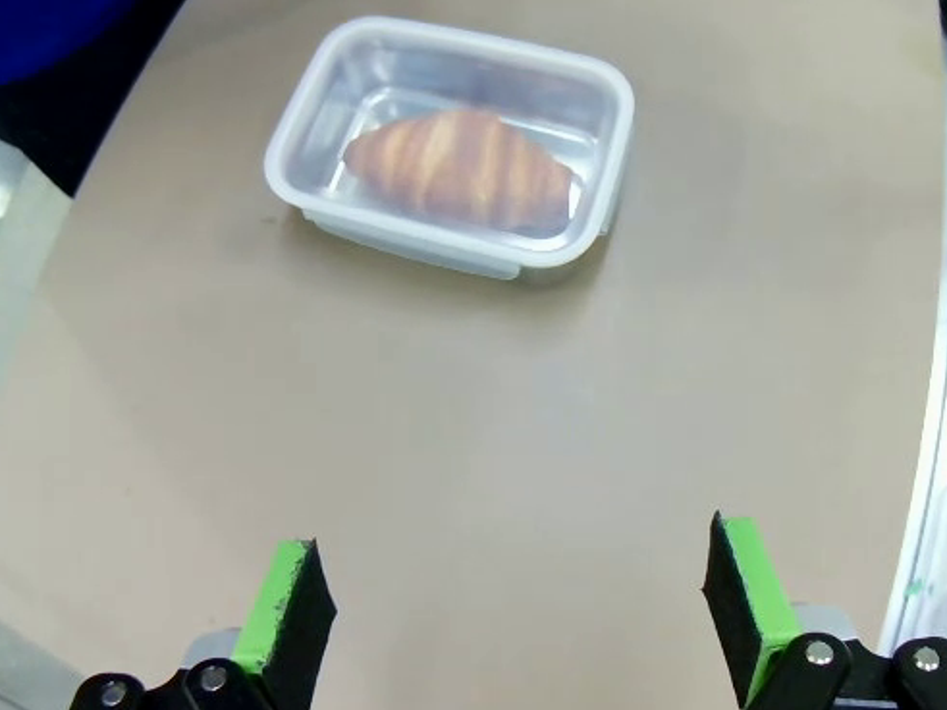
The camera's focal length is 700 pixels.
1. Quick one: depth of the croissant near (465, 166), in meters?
0.391
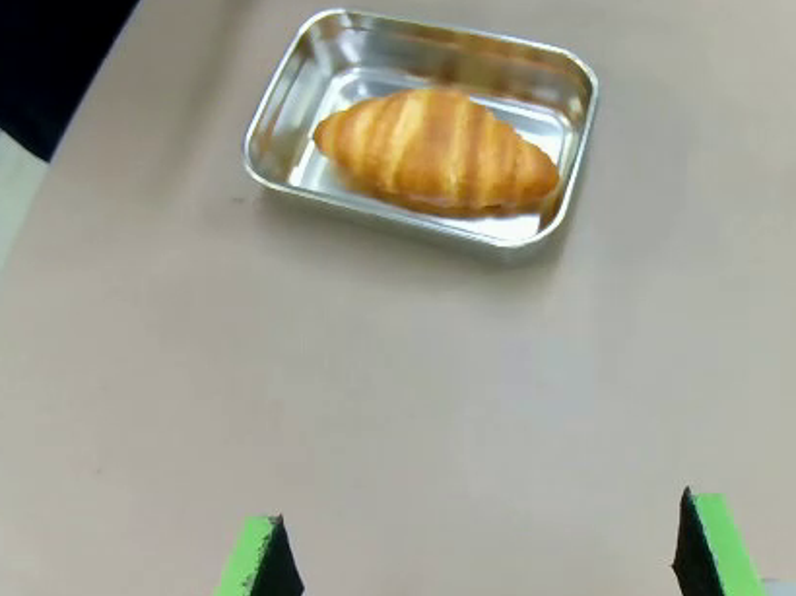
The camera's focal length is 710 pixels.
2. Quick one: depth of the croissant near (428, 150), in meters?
0.391
